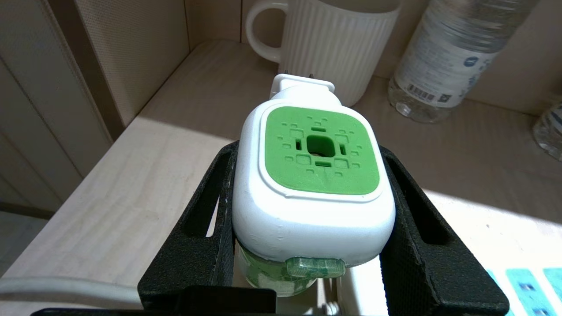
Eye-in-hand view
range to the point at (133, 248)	175 millimeters
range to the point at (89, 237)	175 millimeters
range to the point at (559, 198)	270 millimeters
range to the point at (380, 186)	84 millimeters
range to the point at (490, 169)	284 millimeters
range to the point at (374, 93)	330 millimeters
